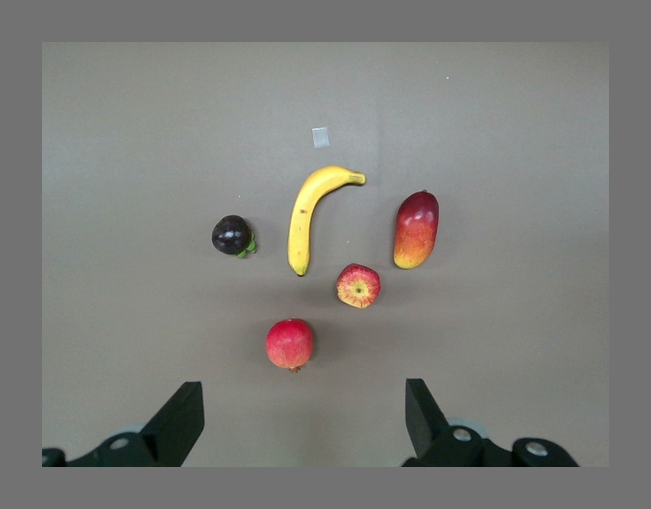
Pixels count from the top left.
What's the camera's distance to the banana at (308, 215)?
53.2 cm
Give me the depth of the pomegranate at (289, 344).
53.2 cm
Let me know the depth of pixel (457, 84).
52.3 cm
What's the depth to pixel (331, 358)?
60.1 cm
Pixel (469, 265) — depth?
56.6 cm
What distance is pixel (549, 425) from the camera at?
60.6 cm
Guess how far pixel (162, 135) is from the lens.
55.1 cm
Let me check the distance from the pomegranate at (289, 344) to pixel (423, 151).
36.8 cm
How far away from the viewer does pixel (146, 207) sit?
57.1 cm
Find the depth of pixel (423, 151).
54.1 cm
